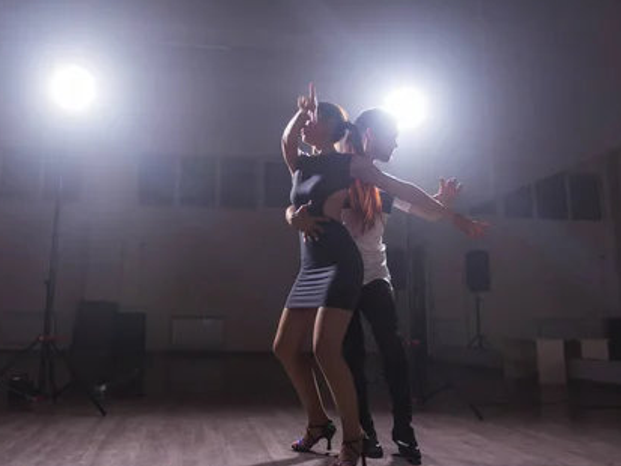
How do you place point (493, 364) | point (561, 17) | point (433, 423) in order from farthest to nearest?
1. point (493, 364)
2. point (561, 17)
3. point (433, 423)

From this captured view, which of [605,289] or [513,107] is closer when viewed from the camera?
[513,107]

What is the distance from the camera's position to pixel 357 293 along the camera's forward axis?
186 centimetres

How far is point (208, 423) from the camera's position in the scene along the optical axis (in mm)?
2857

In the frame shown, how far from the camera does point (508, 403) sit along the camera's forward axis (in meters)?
3.77

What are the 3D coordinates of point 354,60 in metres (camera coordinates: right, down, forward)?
(0.57, -2.24, 6.79)

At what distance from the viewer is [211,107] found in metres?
9.04

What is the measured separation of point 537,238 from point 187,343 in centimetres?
631

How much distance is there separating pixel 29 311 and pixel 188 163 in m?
3.53

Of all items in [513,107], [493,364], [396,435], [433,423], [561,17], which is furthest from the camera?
[493,364]

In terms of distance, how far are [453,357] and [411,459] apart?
6.77m

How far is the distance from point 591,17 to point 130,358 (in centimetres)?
603

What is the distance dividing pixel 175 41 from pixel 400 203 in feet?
17.8

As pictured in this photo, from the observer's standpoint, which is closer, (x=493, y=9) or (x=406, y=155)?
(x=493, y=9)

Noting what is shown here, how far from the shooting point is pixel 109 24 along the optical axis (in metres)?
5.97

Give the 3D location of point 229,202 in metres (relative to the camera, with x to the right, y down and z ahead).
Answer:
(-1.45, -0.55, 9.38)

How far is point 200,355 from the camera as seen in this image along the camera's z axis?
28.1 ft

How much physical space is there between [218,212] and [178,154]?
127 centimetres

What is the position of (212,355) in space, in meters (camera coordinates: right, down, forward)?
(-1.58, 1.98, 8.64)

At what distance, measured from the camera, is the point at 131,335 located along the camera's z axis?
6553 millimetres

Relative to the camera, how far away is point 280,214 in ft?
31.1

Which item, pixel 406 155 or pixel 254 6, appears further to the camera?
pixel 406 155

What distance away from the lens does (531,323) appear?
9.04 metres
